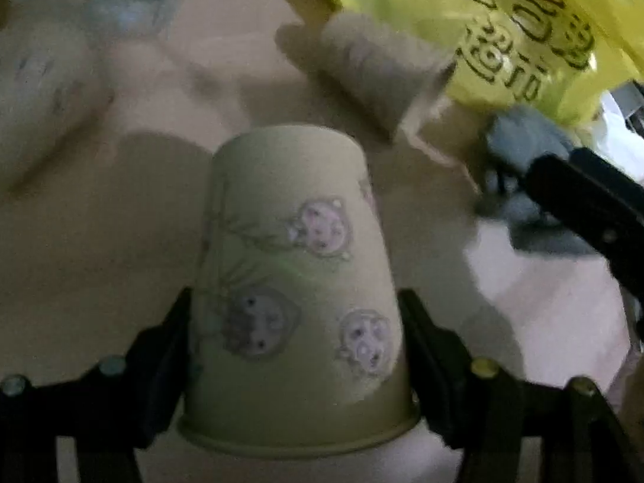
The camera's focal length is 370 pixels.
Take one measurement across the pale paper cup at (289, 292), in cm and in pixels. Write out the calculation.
Actual size ≈ 5.1 cm
Endpoints: (192, 311), (390, 273)
Size in the image = √((390 - 192)² + (311 - 273)²) = 202 px
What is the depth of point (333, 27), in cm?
21.8
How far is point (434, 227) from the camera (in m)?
0.222
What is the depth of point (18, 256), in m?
0.145
